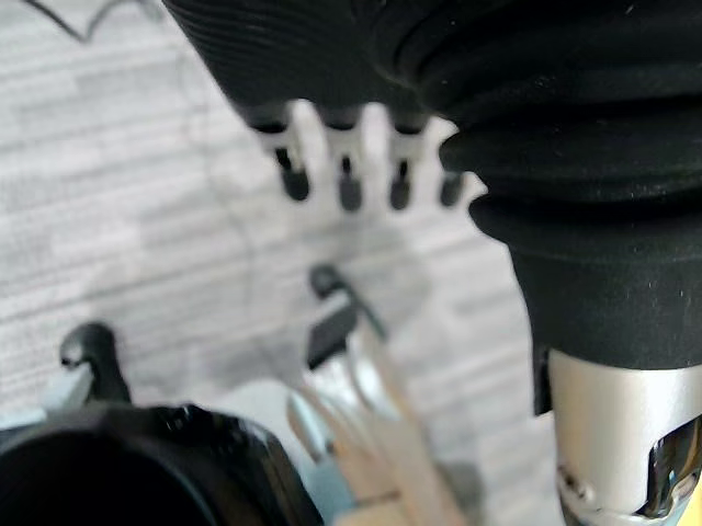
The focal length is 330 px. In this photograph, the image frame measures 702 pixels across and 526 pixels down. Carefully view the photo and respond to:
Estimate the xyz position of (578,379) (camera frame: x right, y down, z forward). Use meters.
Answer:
(0.050, 0.025, 0.077)

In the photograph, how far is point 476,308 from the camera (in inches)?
24.43

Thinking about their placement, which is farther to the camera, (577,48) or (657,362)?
(657,362)

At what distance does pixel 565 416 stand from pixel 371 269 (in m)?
0.502

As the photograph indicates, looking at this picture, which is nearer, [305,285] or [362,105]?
[362,105]

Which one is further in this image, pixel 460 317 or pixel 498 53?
pixel 460 317

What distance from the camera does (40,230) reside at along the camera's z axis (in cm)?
50.4

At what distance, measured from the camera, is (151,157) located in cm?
52.0

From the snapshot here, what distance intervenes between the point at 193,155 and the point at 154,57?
151 mm

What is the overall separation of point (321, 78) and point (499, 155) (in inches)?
1.95

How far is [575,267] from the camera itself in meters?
0.062

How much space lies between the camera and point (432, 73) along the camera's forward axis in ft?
0.204

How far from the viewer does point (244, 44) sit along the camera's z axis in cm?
7.1

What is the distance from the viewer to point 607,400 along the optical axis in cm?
7.4

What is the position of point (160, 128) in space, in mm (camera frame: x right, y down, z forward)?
(-309, -223, 518)

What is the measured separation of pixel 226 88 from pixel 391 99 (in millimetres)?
44

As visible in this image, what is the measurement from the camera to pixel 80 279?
0.516 metres

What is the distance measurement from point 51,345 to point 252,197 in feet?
1.257

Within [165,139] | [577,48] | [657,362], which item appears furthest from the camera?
[165,139]

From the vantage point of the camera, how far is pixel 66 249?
20.11 inches

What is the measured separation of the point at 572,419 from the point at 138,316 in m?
0.605

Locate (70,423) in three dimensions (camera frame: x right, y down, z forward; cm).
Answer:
(-18.0, 9.4, 20.7)

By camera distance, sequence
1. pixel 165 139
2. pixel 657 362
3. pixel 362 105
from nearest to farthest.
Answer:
1. pixel 657 362
2. pixel 362 105
3. pixel 165 139
